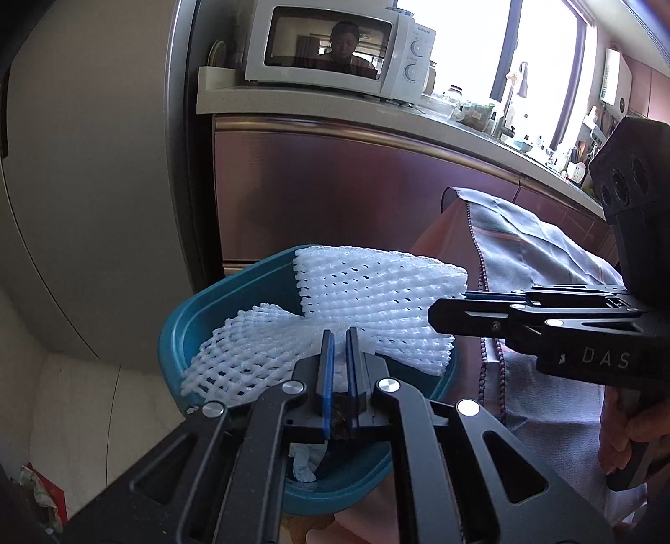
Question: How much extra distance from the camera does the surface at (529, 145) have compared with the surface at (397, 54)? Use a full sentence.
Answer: The surface at (529, 145) is more remote from the camera than the surface at (397, 54) by 21.2 in.

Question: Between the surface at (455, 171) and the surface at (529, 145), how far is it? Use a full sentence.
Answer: The distance from the surface at (529, 145) to the surface at (455, 171) is 40.2 in.

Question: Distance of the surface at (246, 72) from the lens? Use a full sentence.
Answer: The surface at (246, 72) has a depth from the camera of 16.8 in.

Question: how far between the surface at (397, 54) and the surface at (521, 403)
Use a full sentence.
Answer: The surface at (397, 54) and the surface at (521, 403) sit about 26.0 in from each other.

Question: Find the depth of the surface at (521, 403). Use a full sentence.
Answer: The estimated depth of the surface at (521, 403) from the camera is 4.1 in.

